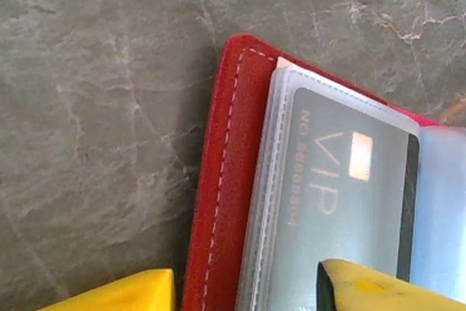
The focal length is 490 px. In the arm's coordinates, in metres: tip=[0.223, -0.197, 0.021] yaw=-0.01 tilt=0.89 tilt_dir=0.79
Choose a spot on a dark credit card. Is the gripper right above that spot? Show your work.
Dark credit card: pixel (335, 193)
Going straight down, the gripper lands at: (249, 286)
Error right in the image ≈ 0.024 m
Error up in the image ≈ 0.016 m
Image right, in the arm's axes = (cos(yaw), sin(yaw)) = (cos(-0.01), sin(-0.01)) = (1.000, -0.010)
Image up, in the arm's axes = (-sin(yaw), cos(yaw)) = (0.010, 1.000)
Move = error right × image right + error up × image up = 0.024 × (1.000, -0.010) + 0.016 × (0.010, 1.000) = (0.024, 0.016) m
Goal = tip + move = (0.223, -0.197) + (0.024, 0.016) = (0.247, -0.181) m
Distance to move = √(0.024² + 0.016²) = 0.029 m
Lined up (within 0.02 m)? 0.029 ≥ 0.02, so no
